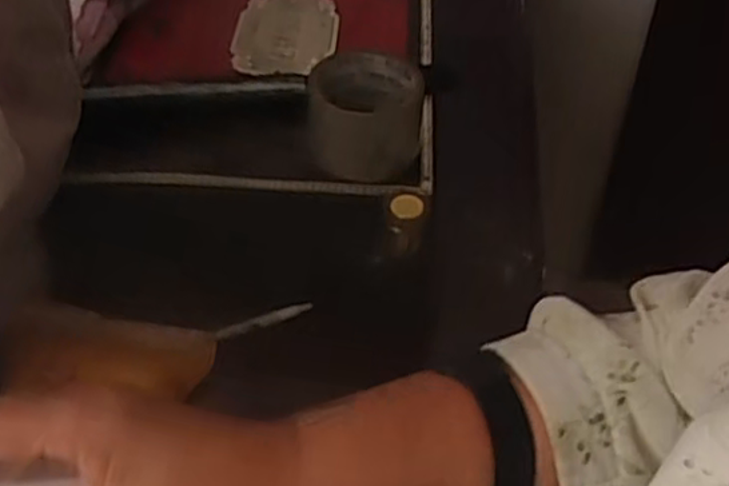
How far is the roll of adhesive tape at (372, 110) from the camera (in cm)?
63.2
